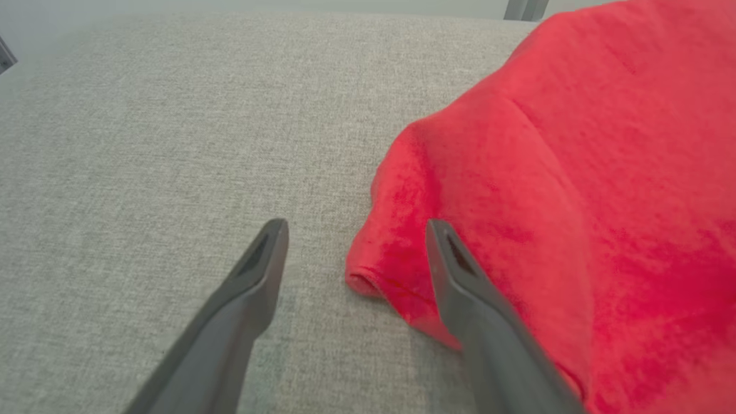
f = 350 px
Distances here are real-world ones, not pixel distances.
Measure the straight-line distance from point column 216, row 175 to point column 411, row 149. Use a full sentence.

The vector from point column 216, row 175 to point column 411, row 149 has a length of 9.1cm.

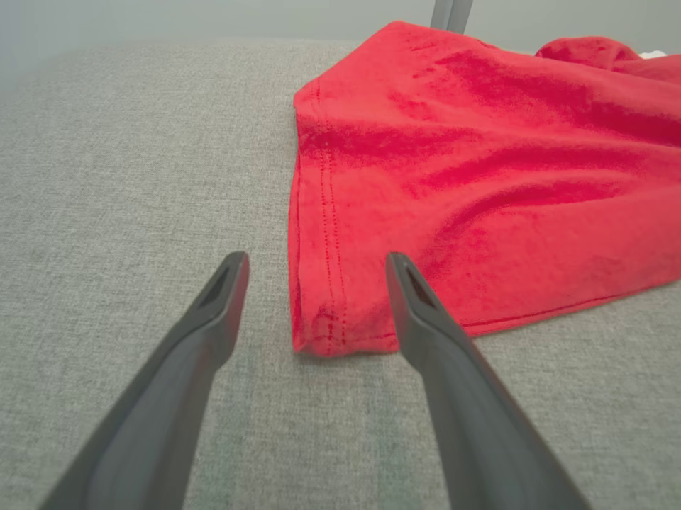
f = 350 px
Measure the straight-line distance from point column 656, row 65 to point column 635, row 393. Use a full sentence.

The vector from point column 656, row 65 to point column 635, row 393 has a length of 24.5cm.

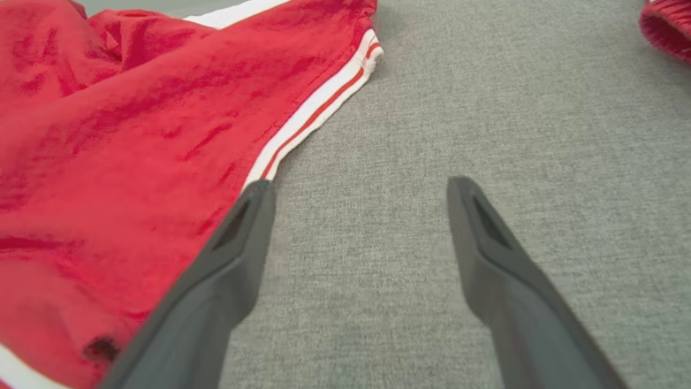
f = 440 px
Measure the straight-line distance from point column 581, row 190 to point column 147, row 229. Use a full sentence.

The vector from point column 581, row 190 to point column 147, row 229 has a length of 17.5cm.

